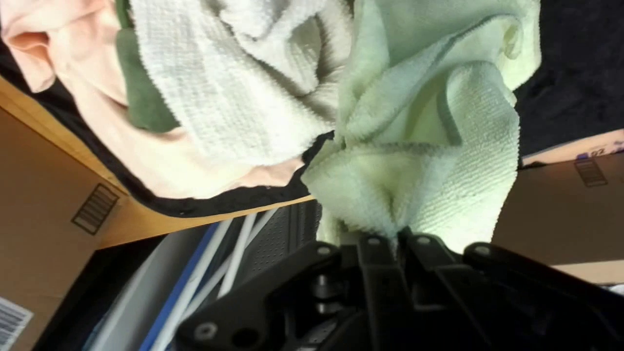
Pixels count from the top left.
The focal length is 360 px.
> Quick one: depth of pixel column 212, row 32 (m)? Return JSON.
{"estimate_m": 0.25}
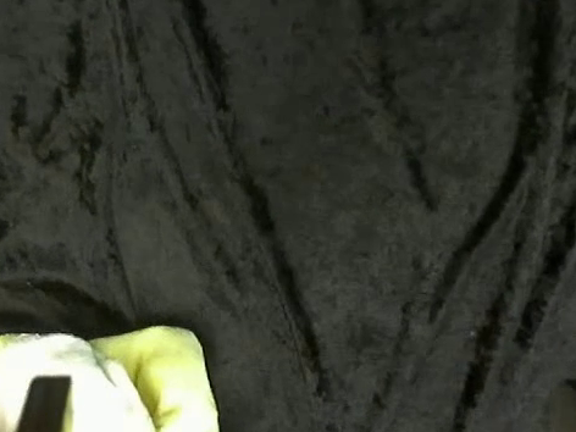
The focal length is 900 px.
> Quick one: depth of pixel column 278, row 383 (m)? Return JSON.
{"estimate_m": 0.53}
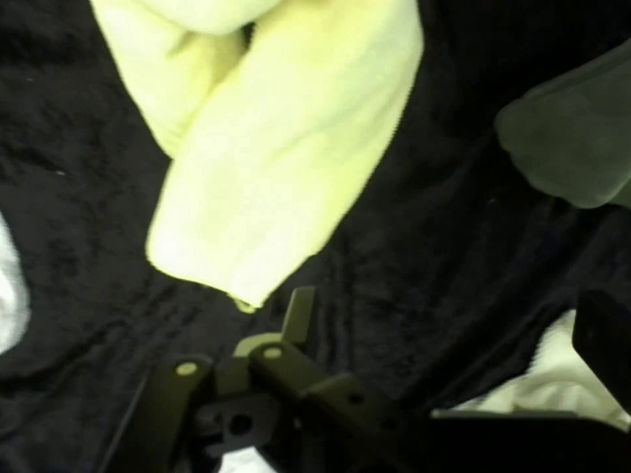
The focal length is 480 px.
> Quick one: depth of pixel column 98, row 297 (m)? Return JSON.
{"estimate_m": 0.30}
